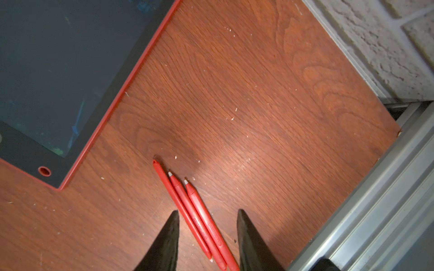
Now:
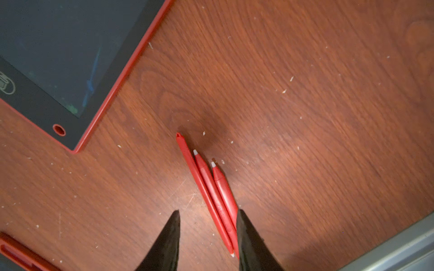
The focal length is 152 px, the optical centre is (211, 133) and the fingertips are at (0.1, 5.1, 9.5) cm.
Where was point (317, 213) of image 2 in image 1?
[272, 209]
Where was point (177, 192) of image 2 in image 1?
[157, 211]
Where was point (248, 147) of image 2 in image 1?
[212, 163]
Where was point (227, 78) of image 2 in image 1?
[190, 113]
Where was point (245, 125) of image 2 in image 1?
[207, 147]
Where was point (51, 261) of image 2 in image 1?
out of view
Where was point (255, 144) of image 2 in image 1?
[217, 160]
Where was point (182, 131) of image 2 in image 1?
[158, 158]
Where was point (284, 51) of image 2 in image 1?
[227, 91]
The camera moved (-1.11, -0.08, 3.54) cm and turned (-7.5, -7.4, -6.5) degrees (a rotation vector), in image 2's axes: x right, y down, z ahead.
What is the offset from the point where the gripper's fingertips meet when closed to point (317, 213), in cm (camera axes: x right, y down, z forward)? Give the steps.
Same point in image 1: (272, 209)
Lens distortion: small
With the camera's turn undone = (272, 209) rotated by (7.5, 7.4, 6.5) degrees = (284, 196)
Parallax in x = 284 - 317 = -33 px
Pixels from centre = 284 - 211 = 73 px
Depth = (focal length * move right - pixels from centre * move ahead) / parallax = (152 * (-1.11) - 73 * 3.54) / (-33) = (-168.72 - 258.42) / (-33) = -427.14 / (-33) = 12.9 cm
Right of the camera ≈ 9.0 cm
Down from the camera ≈ 6.3 cm
Offset = (right, down, depth) - fingertips = (9.0, 6.3, 12.9) - (0.1, 5.1, 9.5) = (8.9, 1.2, 3.4) cm
Would closing now pinch that exact spot? no
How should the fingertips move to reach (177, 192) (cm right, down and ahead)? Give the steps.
Same point in image 1: (157, 211)
Lens distortion: small, but non-square pixels can throw off triangulation
Depth by eye ≈ 13.2 cm
Right of the camera ≈ -2.9 cm
Down from the camera ≈ 4.7 cm
Offset = (right, down, depth) - fingertips = (-2.9, 4.7, 13.2) - (0.1, 5.1, 9.5) = (-3.0, -0.4, 3.7) cm
Would closing now pinch that exact spot? no
